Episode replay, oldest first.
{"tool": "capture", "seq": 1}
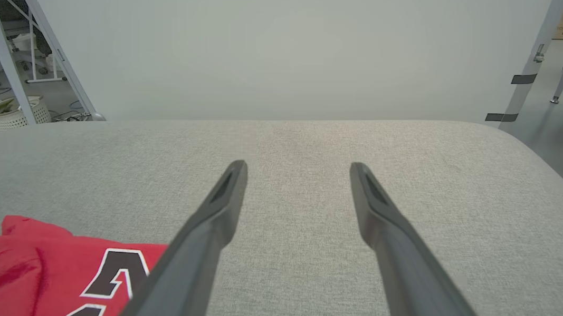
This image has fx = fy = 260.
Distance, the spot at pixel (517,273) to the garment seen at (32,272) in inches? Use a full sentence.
The Euclidean distance from the spot at pixel (517,273) to the garment seen at (32,272) measures 16.8 inches.

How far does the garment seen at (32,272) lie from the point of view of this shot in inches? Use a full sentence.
Measured from the camera, the garment seen at (32,272) is 8.8 inches away.

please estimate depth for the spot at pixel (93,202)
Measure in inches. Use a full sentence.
The distance between the lens and the spot at pixel (93,202) is 12.9 inches.

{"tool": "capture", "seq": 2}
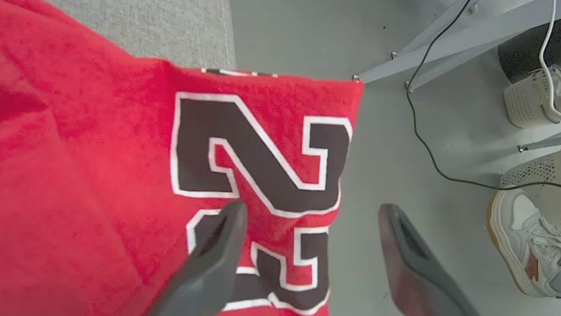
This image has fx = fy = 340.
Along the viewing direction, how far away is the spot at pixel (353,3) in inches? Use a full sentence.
From the lens, the spot at pixel (353,3) is about 46.3 inches away.

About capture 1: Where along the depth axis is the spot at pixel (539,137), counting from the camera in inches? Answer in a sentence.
The distance between the camera and the spot at pixel (539,137) comes out to 42.9 inches.

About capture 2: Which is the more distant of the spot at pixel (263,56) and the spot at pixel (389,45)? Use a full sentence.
Of the spot at pixel (263,56) and the spot at pixel (389,45), the one farther from the camera is the spot at pixel (389,45).

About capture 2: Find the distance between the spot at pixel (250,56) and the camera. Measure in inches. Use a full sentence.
Relative to the camera, the spot at pixel (250,56) sits at a depth of 33.5 inches.

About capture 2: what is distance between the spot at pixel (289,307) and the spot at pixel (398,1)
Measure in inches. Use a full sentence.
distance from the spot at pixel (289,307) to the spot at pixel (398,1) is roughly 58.8 inches

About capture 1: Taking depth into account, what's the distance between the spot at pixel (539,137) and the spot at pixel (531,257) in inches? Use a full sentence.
The spot at pixel (539,137) and the spot at pixel (531,257) sit about 50.4 inches from each other.

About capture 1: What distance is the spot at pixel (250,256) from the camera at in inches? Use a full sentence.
The picture puts the spot at pixel (250,256) at a depth of 10.0 inches.

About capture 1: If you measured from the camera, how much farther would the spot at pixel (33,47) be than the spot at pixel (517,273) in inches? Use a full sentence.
The depth of the spot at pixel (33,47) minus the depth of the spot at pixel (517,273) comes out to 72.7 inches.

